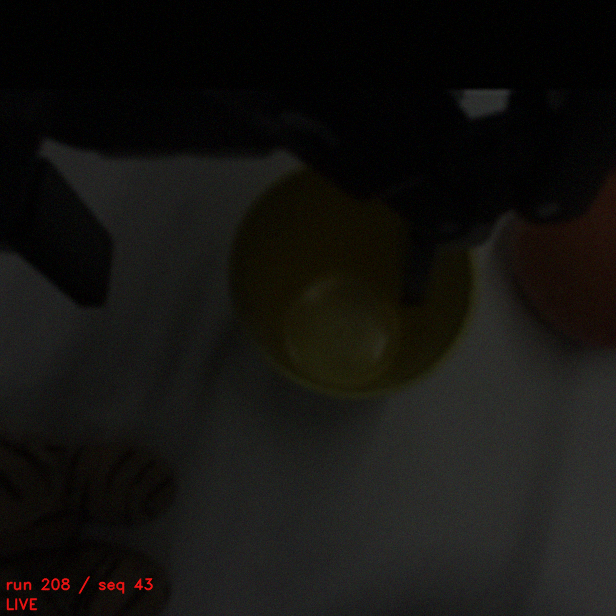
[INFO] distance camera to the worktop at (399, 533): 225 mm
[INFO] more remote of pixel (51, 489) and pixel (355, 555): pixel (355, 555)
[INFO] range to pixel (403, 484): 230 mm
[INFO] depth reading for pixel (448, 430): 237 mm
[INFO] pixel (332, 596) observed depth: 218 mm
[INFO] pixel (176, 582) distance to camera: 217 mm
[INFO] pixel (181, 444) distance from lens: 232 mm
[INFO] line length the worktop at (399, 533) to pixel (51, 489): 139 mm
